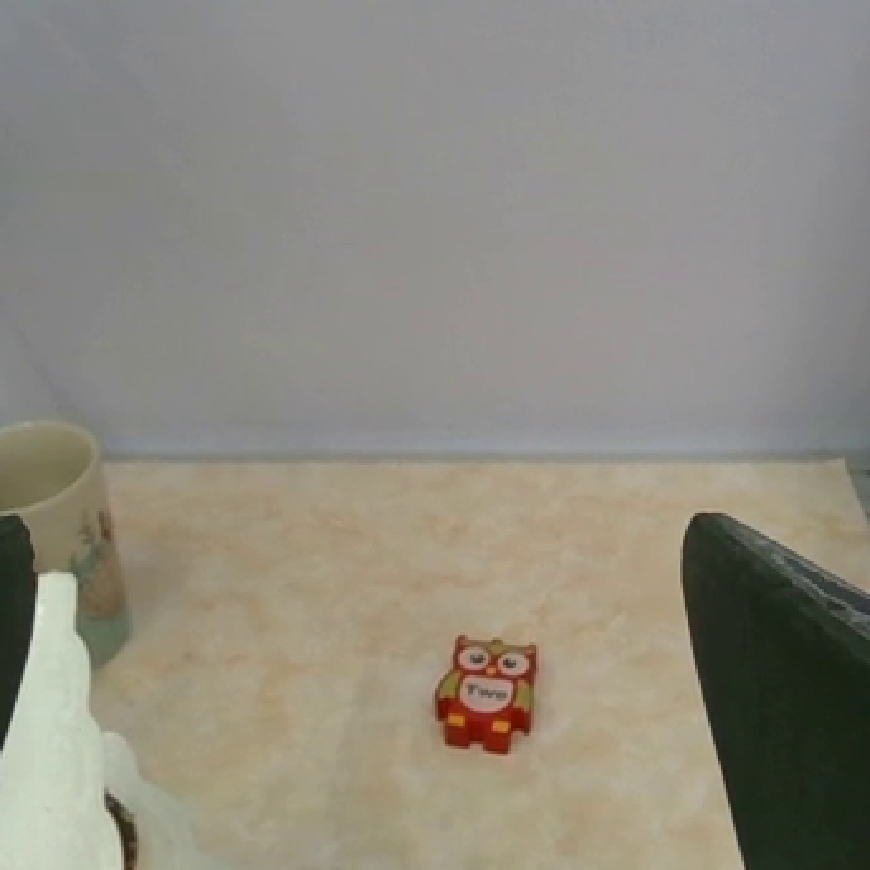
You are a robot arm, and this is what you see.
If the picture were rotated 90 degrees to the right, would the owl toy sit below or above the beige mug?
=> below
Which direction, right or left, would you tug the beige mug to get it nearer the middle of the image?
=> right
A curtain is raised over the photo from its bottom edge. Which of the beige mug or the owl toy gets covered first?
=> the owl toy
